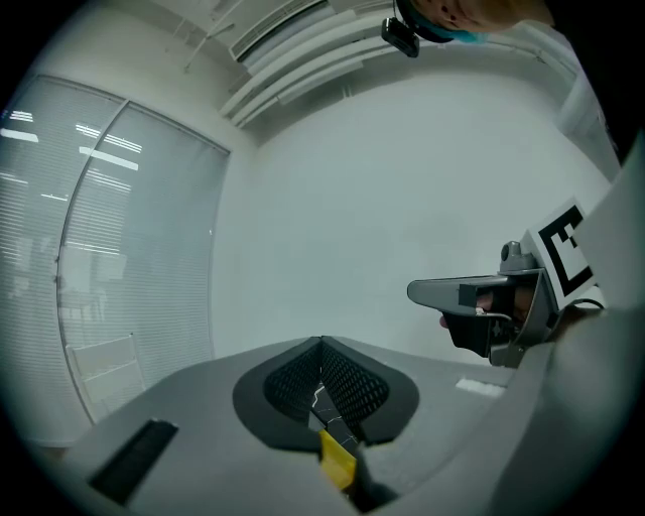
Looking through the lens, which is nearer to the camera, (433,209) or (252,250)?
(433,209)

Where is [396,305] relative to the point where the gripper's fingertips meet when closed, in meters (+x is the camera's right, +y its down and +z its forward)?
(0.332, 0.165, 0.539)

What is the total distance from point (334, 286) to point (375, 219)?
0.417 metres

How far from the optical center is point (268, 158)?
4.171ft

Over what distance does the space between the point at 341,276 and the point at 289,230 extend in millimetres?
481

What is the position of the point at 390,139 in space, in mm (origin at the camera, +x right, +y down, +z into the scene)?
(403, -716, 729)

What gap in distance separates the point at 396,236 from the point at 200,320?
1.445m

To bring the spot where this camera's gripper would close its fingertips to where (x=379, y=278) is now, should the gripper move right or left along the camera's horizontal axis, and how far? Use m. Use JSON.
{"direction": "right", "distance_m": 0.263}

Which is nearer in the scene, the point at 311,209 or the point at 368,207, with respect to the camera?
the point at 368,207

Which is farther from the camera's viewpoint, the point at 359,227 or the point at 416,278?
the point at 359,227

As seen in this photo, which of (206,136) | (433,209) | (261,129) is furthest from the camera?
(261,129)

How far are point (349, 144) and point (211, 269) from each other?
1374 millimetres

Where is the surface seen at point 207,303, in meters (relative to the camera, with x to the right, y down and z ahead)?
(-0.916, 0.356, 1.005)

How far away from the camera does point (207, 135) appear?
3.018ft

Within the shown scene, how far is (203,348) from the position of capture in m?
0.904

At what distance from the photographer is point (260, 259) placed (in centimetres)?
112.2

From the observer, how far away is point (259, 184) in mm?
1267

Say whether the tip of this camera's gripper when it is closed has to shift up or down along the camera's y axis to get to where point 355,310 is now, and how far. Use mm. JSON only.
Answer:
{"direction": "down", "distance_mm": 212}

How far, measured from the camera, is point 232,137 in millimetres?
1146

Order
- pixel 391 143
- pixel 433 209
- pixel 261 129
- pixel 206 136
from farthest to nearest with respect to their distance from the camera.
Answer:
pixel 261 129
pixel 206 136
pixel 391 143
pixel 433 209

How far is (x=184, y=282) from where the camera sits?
0.876 m

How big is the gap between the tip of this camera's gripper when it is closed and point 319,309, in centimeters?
76.3

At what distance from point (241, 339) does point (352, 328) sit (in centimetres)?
103.1

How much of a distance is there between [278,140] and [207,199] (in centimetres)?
88.1

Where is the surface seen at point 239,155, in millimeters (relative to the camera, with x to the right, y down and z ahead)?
(-842, -1039, 1242)

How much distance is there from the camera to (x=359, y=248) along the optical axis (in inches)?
30.28

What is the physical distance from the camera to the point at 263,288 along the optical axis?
107.0cm
